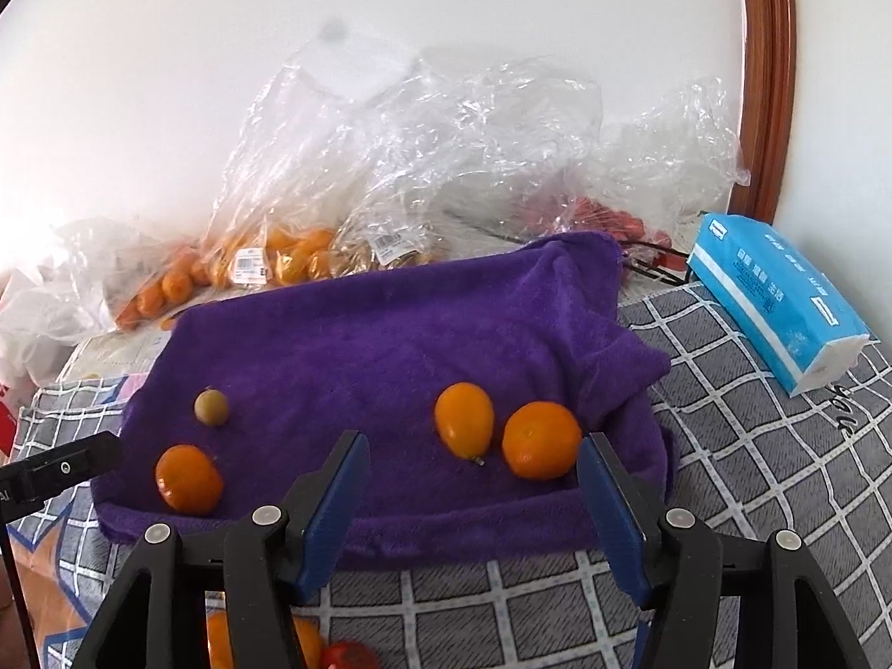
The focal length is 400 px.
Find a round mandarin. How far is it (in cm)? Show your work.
Position in the image: (541, 440)
Edge pixels: (541, 401), (541, 480)
Span in pixels = 480 - 401 = 79 px
Physical span: about 3.9 cm
Depth = focal length * physical span / span in pixels = 400 * 3.9 / 79 = 19.7 cm
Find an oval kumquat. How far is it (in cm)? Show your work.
Position in the image: (464, 419)
Edge pixels: (459, 458), (468, 382)
Span in pixels = sqrt((468 - 459)^2 + (458 - 382)^2) = 77 px
Physical span: about 4.1 cm
Depth = focal length * physical span / span in pixels = 400 * 4.1 / 77 = 21.3 cm
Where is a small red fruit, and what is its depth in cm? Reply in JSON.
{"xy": [351, 663], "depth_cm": 11.6}
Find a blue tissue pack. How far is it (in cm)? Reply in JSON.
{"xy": [781, 298], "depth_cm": 20.9}
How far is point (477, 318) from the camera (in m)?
0.30
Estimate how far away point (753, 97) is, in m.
0.36
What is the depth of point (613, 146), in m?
0.38
